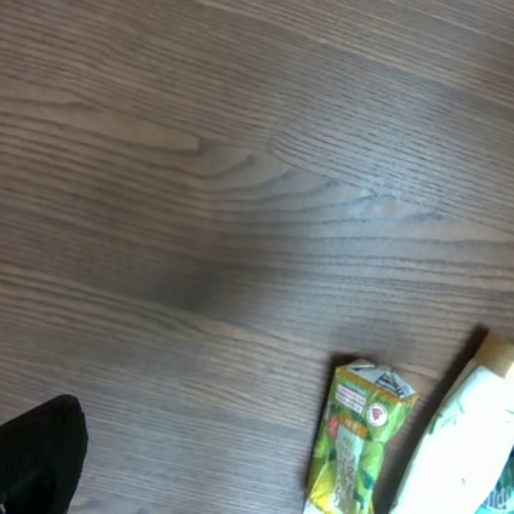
the green packet seen at (371, 399) left-right relation to gripper: right
tool tip to the green packet seen at (371, 399) along axis (m): 0.167
